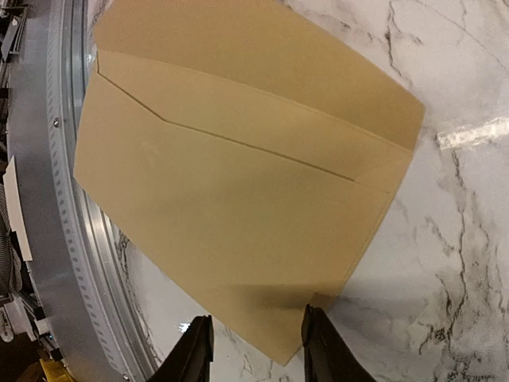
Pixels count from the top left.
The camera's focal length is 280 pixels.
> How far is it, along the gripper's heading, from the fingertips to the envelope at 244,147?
Still 46 millimetres.
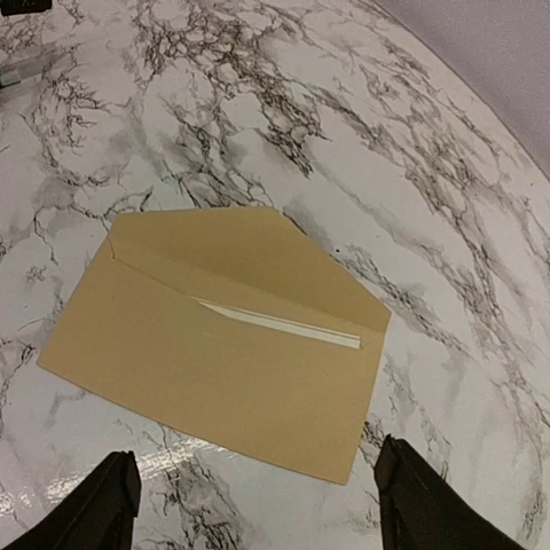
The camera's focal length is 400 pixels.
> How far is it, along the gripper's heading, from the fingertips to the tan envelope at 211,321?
Still 163 millimetres.
